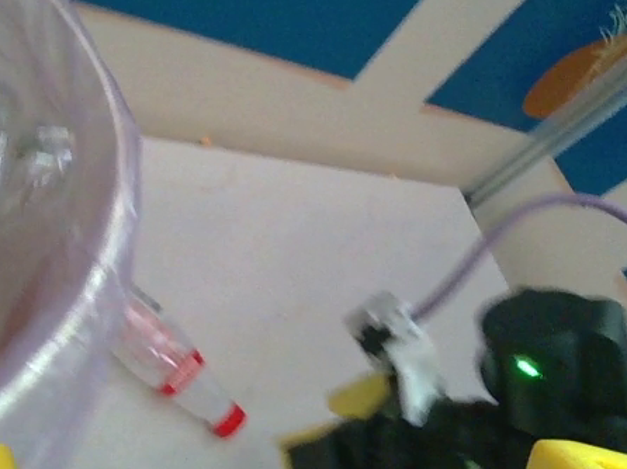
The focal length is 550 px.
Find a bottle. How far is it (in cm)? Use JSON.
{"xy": [153, 347], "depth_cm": 44.4}
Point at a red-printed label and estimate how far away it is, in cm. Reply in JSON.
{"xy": [191, 365], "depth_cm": 45.7}
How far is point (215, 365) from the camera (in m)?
0.521
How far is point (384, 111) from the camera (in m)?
0.731
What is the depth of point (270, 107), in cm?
67.0
